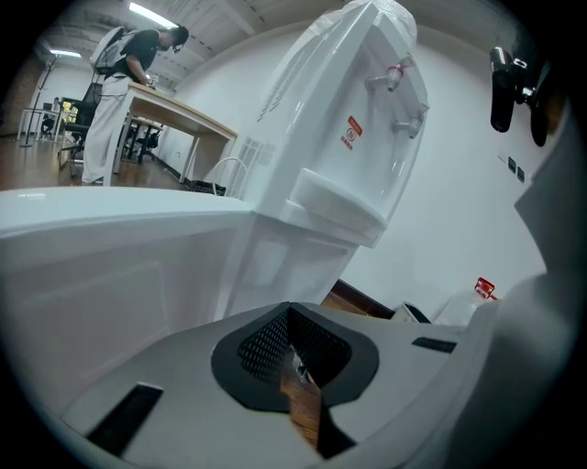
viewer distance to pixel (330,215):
14.9 cm
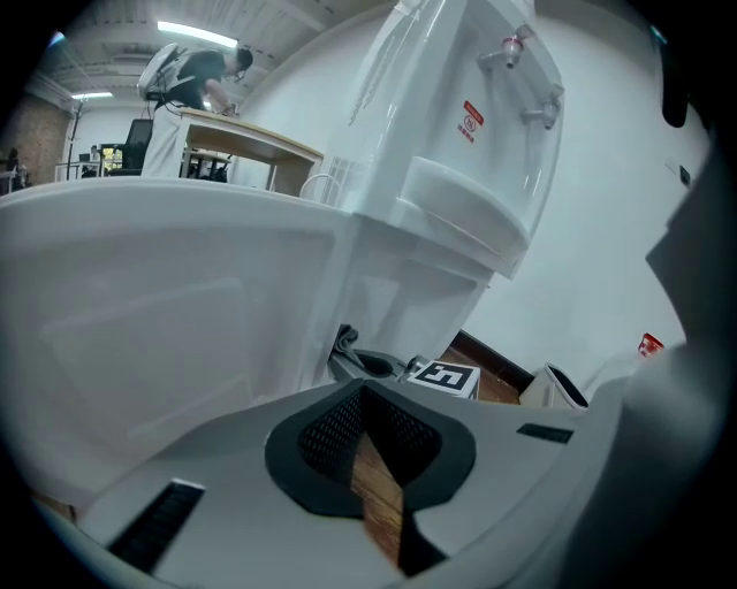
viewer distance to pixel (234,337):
12.0 cm
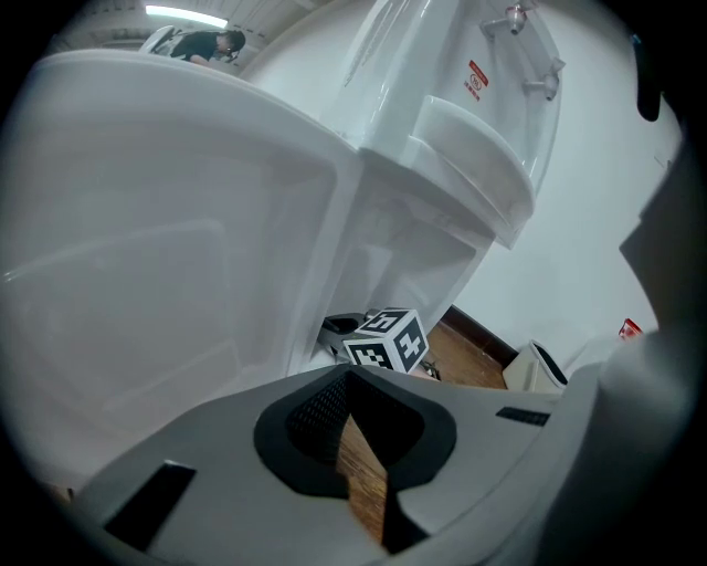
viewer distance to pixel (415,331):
19.6 cm
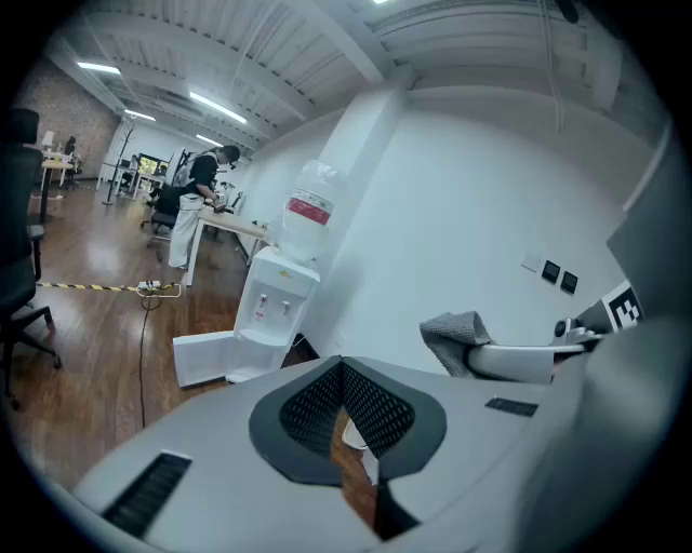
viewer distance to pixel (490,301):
69.1 cm
